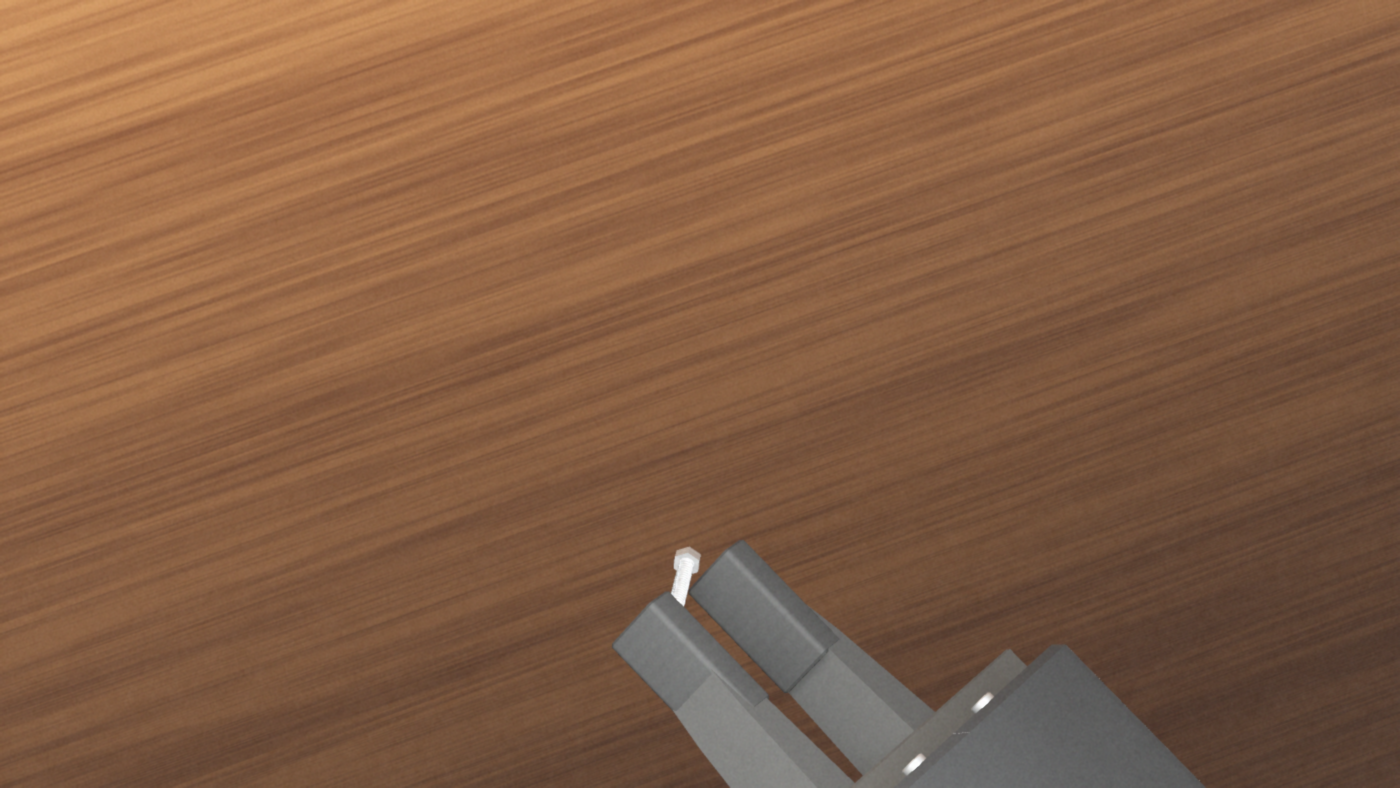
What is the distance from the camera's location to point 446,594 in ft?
3.155

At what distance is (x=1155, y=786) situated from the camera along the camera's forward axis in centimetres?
72.0

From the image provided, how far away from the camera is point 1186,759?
1520 millimetres

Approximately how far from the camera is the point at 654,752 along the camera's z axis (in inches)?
46.86

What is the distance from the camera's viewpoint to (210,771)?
102.9 cm

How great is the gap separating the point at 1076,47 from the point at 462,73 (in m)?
0.155

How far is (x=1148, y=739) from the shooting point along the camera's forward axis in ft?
2.398

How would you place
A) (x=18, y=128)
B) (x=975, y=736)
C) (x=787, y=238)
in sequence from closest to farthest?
(x=18, y=128)
(x=975, y=736)
(x=787, y=238)

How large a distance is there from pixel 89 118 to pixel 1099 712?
0.742 ft

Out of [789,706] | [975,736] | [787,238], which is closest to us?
[975,736]

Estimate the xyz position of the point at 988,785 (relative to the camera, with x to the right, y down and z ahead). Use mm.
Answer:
(52, 71, 684)

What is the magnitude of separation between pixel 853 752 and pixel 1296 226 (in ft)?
0.880

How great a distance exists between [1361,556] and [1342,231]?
0.363 m

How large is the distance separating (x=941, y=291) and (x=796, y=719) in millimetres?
356

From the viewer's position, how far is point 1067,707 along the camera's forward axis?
0.720 metres

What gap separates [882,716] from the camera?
0.724 m

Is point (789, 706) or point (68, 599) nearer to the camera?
point (68, 599)

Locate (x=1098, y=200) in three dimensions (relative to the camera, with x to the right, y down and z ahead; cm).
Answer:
(9.2, -4.5, 87.1)

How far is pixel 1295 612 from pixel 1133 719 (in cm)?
62.6

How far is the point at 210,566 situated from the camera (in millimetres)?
876

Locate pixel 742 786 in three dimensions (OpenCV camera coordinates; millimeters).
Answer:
(8, 72, 697)

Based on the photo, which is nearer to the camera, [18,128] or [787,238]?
[18,128]
